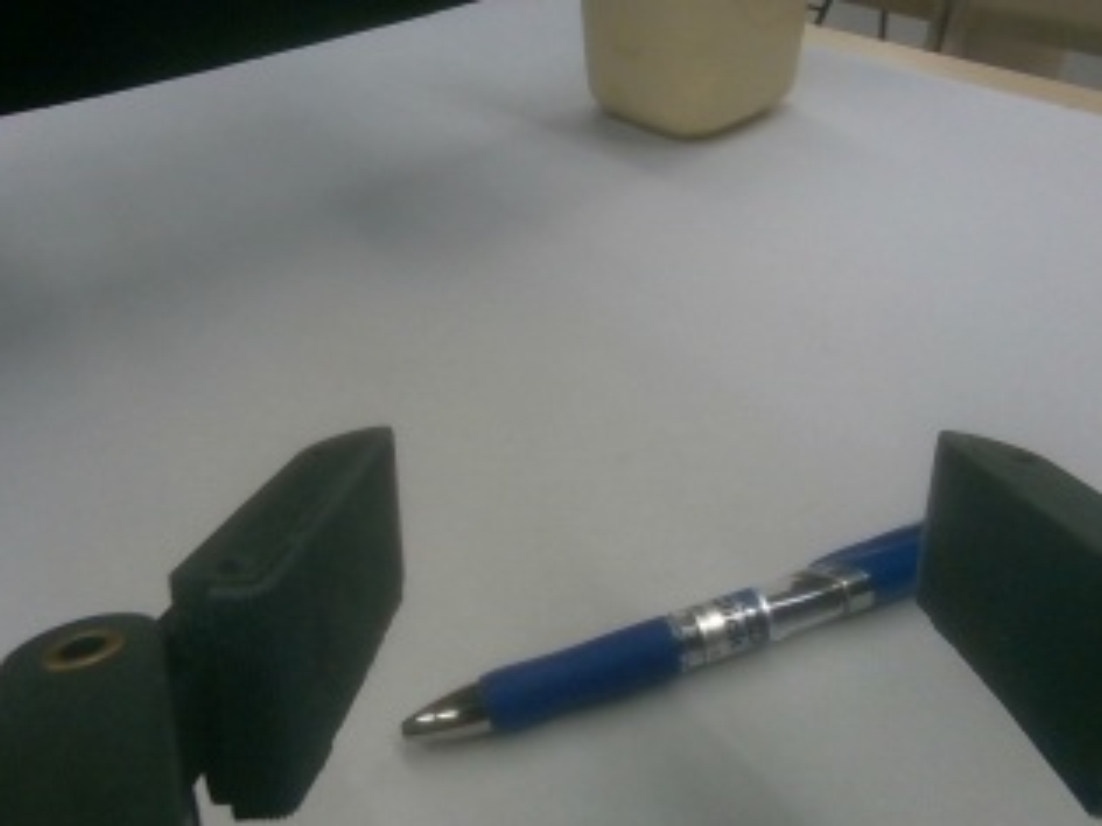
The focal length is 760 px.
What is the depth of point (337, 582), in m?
0.08
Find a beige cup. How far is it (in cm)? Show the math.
Position in the image: (694, 61)
Edges: (589, 70), (795, 70)
Size in the image = 795 − 589 = 206 px
Physical size ≈ 9.6 cm
Depth = focal length × physical size ÷ size in the image = 760 × 9.6 ÷ 206 = 35.4 cm
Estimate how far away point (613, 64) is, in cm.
35.0
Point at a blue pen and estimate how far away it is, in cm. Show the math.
Position in the image: (641, 659)
Edges: (657, 616), (678, 676)
Size in the image = √((678 − 657)² + (676 − 616)²) = 64 px
Physical size ≈ 1.2 cm
Depth = focal length × physical size ÷ size in the image = 760 × 1.2 ÷ 64 = 14.2 cm
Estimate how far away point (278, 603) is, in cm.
6.6
